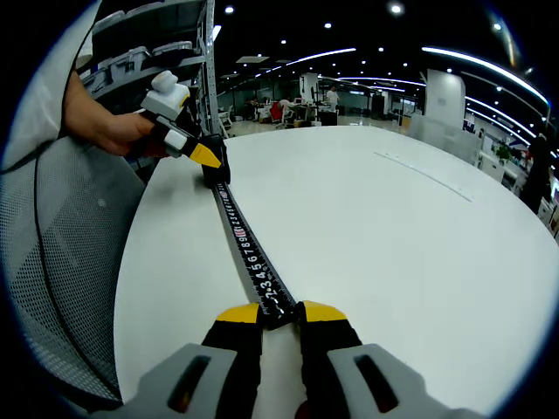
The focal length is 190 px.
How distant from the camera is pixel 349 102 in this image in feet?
17.144

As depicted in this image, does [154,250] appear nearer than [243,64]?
Yes

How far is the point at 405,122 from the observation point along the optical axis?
4.359 metres

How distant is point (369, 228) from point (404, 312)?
4.35 inches

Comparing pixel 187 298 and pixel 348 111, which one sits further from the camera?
pixel 348 111

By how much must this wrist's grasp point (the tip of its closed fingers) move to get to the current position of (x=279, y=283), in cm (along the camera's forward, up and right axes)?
(0.9, 1.0, -0.7)

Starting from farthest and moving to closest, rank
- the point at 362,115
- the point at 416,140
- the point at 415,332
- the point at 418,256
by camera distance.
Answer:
1. the point at 362,115
2. the point at 416,140
3. the point at 418,256
4. the point at 415,332

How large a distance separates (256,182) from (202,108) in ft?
4.866

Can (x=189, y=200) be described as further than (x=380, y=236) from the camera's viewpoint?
Yes

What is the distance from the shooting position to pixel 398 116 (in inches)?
186.01

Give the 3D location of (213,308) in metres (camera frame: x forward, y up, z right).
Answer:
(0.129, -0.075, -0.056)

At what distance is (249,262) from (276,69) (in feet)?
23.137

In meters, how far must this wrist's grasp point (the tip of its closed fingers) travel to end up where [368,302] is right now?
0.066

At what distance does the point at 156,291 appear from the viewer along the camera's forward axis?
0.446 feet

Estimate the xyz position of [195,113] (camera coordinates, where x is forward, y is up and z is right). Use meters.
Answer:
(0.992, 0.687, -0.585)

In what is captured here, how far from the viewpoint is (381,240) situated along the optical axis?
0.606 feet

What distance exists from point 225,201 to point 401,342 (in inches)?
9.97

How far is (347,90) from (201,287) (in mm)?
7011

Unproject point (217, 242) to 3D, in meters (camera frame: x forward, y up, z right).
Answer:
(0.193, -0.029, -0.072)

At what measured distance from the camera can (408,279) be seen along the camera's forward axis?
13.9 centimetres

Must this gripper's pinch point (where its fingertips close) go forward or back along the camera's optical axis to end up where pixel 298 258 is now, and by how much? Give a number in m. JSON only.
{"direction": "forward", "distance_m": 0.047}

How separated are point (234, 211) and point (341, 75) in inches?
284.20

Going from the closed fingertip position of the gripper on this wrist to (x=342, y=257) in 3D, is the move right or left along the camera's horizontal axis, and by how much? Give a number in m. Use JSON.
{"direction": "right", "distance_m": 0.054}

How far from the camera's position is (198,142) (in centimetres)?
25.2

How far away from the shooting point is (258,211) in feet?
0.783

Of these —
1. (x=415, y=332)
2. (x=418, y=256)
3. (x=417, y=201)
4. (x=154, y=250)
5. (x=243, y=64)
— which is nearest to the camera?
(x=415, y=332)

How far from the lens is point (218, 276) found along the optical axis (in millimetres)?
157
